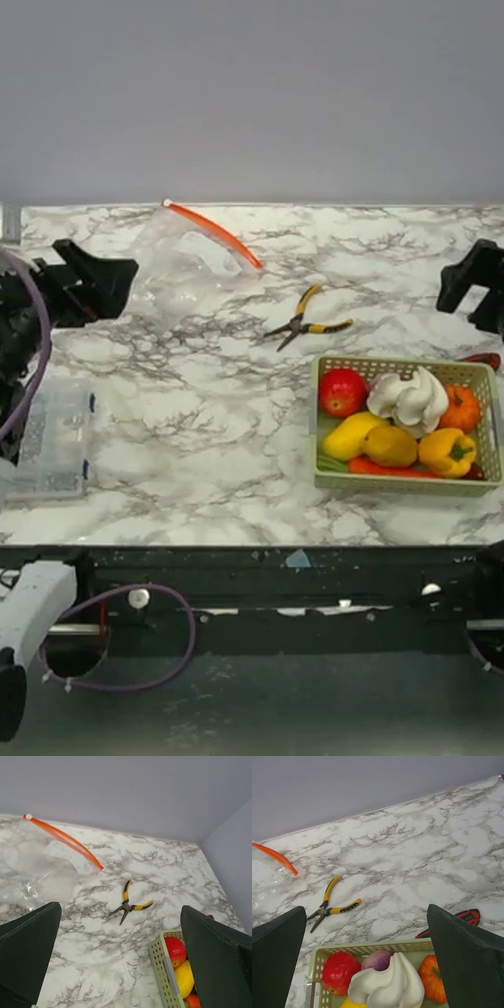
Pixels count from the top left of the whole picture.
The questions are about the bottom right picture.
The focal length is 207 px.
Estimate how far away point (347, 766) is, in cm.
52.9
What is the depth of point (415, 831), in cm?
57.5
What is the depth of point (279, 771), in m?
0.523
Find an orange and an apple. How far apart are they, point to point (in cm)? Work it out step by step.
Orange: pixel (434, 977), depth ~ 35.8 cm
Apple: pixel (338, 973), depth ~ 37.9 cm
Gap in the image plane ~ 17.1 cm
Depth gap = 37.9 - 35.8 = 2.1 cm
Straight-line distance = sqrt(gap in the image plane**2 + depth gap**2) = sqrt(17.1**2 + 2.1**2) = 17.2 cm
